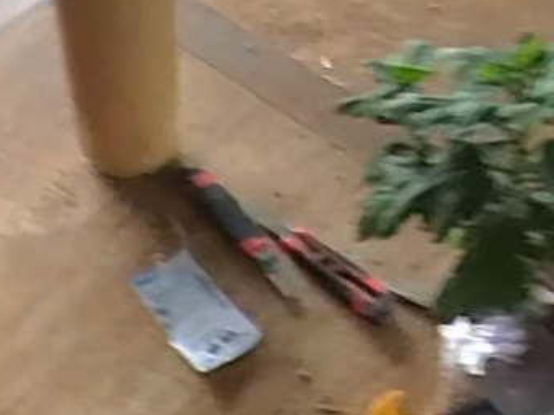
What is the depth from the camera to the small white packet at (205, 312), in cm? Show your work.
Edges: (147, 267), (235, 361)
Actual size parallel to the image plane ≈ 13.3 cm
Size in pixels = √((235 − 147)² + (361 − 267)²) = 129 px
Focal length ≈ 900 px
Distance from the camera = focal length × actual size / size in pixels = 900 × 13.3 / 129 = 92.8 cm
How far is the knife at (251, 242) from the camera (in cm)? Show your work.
Edges: (185, 168), (304, 294)
Actual size parallel to the image plane ≈ 18.9 cm
Size in pixels = √((304 − 185)² + (294 − 168)²) = 173 px
Distance from the camera = focal length × actual size / size in pixels = 900 × 18.9 / 173 = 98.3 cm
